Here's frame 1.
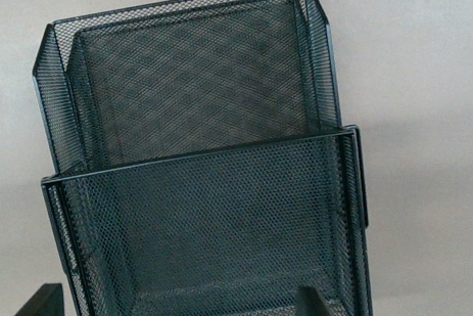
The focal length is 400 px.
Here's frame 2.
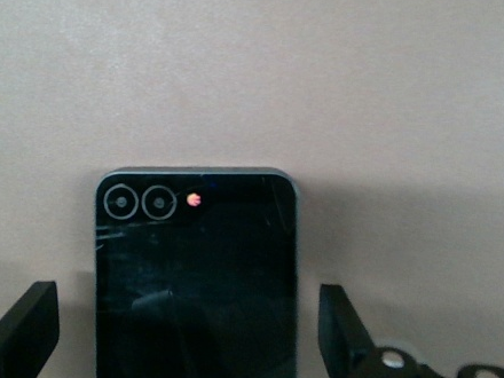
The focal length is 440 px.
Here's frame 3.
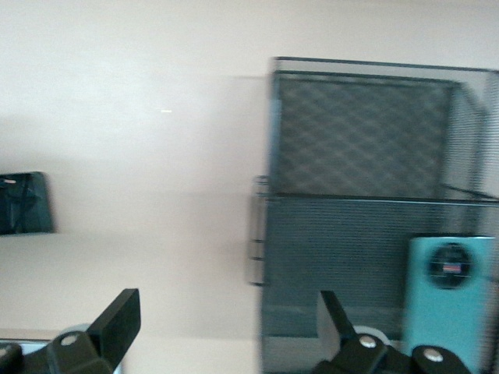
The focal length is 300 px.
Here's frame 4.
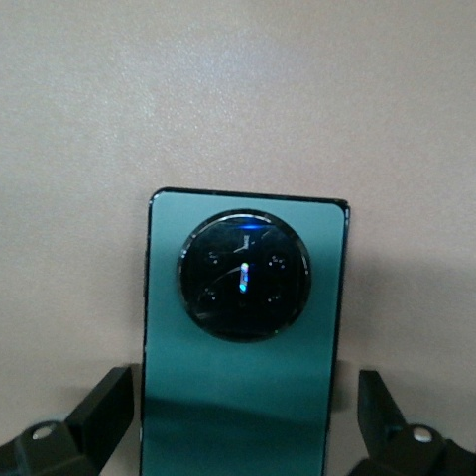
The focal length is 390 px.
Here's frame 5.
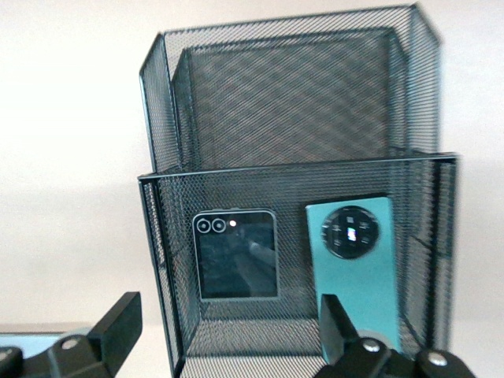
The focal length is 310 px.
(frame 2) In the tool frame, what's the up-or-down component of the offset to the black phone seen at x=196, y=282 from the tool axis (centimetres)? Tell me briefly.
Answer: Approximately 1.0 centimetres up.
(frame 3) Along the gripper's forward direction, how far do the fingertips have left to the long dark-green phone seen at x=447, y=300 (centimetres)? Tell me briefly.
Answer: About 10.6 centimetres along the axis.
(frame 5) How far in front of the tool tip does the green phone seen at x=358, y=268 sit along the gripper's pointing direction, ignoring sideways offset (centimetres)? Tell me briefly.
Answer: It's 8.7 centimetres.
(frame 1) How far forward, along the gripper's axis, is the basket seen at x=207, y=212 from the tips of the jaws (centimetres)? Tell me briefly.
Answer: Around 29.5 centimetres to go.
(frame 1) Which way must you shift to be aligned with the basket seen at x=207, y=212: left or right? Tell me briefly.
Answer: Right.
